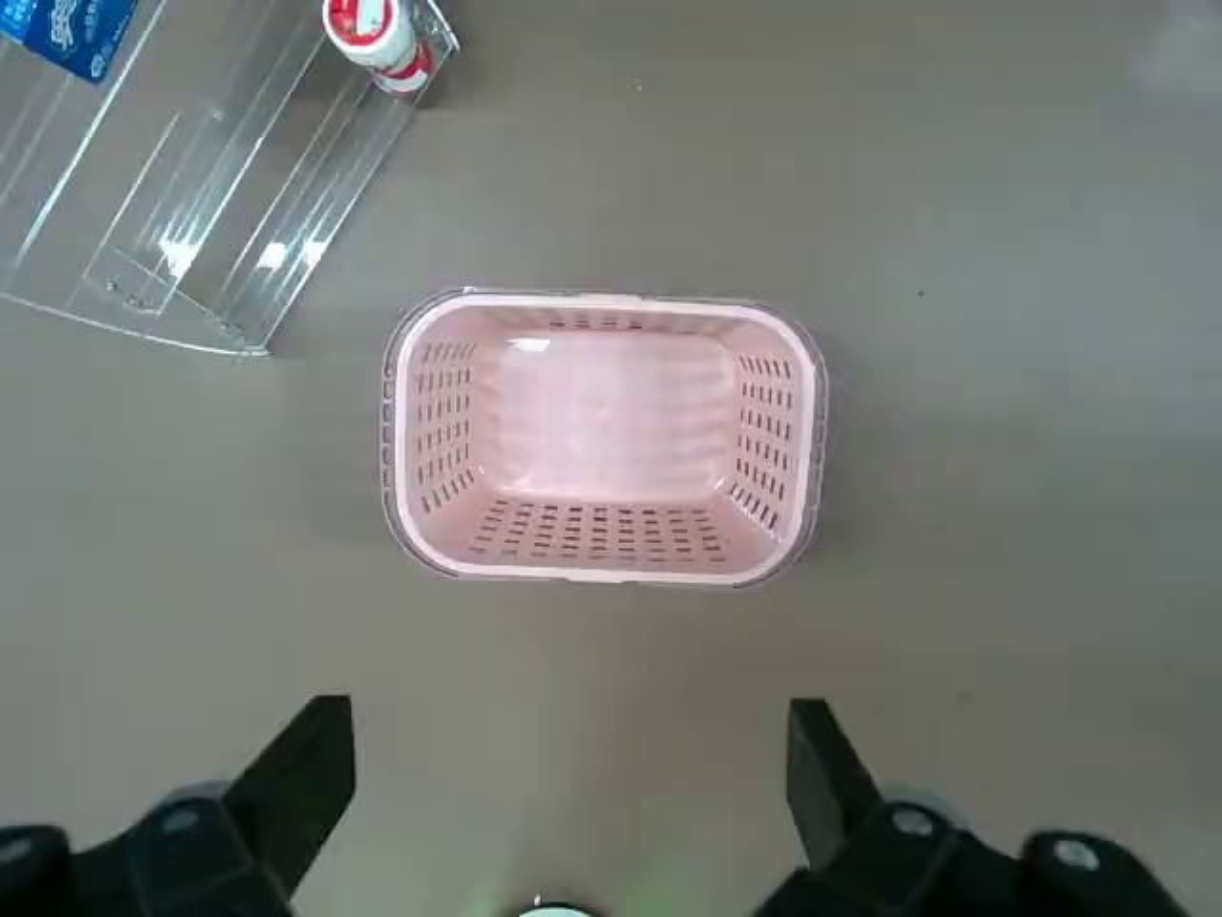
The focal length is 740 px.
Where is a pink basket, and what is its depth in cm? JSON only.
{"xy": [587, 438], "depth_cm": 67.4}
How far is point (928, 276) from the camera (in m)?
0.657
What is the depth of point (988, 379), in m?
0.674
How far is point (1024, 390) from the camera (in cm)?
67.6
